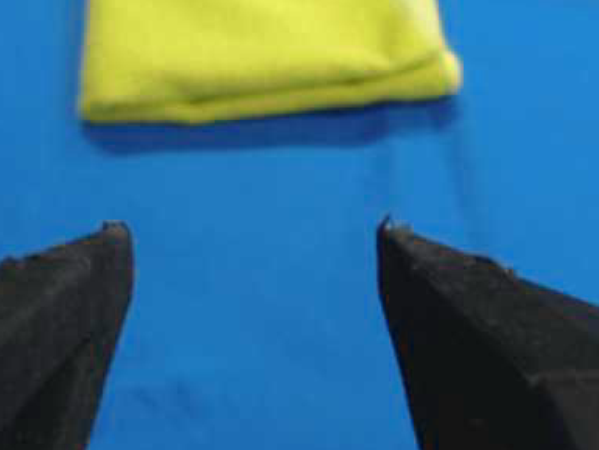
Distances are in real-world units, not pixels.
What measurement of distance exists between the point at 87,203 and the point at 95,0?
0.319ft

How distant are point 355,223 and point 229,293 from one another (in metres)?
0.056

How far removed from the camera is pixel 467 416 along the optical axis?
0.428ft

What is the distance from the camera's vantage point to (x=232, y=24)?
15.89 inches

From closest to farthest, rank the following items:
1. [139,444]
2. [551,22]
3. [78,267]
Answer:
[78,267]
[139,444]
[551,22]

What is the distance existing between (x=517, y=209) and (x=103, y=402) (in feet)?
0.554

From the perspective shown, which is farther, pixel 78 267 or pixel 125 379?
pixel 125 379

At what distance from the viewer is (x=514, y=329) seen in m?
0.110

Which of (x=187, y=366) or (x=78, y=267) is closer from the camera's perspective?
(x=78, y=267)

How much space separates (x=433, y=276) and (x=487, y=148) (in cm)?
27.4

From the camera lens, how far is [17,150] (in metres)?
0.390

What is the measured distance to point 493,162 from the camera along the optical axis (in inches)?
15.44

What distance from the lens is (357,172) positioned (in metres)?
0.388

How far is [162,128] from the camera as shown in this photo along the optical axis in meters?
0.400

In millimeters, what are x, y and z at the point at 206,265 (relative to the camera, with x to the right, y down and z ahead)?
(-34, 15, 357)

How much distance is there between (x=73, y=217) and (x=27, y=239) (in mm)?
19

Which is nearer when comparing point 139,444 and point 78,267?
point 78,267

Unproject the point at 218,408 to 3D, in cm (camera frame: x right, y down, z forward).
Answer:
(-2.6, 6.0, 32.2)

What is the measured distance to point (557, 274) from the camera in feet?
1.177

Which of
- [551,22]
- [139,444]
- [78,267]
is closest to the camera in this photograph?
[78,267]

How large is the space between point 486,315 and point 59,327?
0.170 feet

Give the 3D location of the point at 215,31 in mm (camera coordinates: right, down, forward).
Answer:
(-34, -79, 401)

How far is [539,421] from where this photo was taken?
0.093 metres
